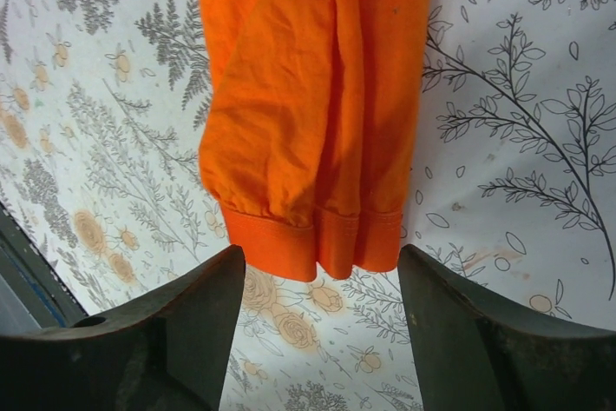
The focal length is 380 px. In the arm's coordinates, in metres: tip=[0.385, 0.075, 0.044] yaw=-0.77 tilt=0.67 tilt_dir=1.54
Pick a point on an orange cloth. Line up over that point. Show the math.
Orange cloth: at (317, 54)
Going straight down, the gripper lands at: (334, 240)
Offset right in the picture ≈ -0.007 m
Offset up in the picture ≈ 0.073 m
Picture right, in the arm's axes = (cos(yaw), sin(yaw)) = (cos(-0.77), sin(-0.77)) = (0.718, -0.696)
Picture up, in the arm's axes = (-sin(yaw), cos(yaw)) = (0.696, 0.718)
Move = offset right · picture right + offset up · picture up = -0.007 · (0.718, -0.696) + 0.073 · (0.696, 0.718) = (0.046, 0.057) m
Target = tip + move = (0.385, 0.075) + (0.046, 0.057) = (0.431, 0.132) m
Length of the move = √(0.046² + 0.057²) = 0.073 m
Lined up before the move (within 0.02 m)? 0.073 ≥ 0.02, so no
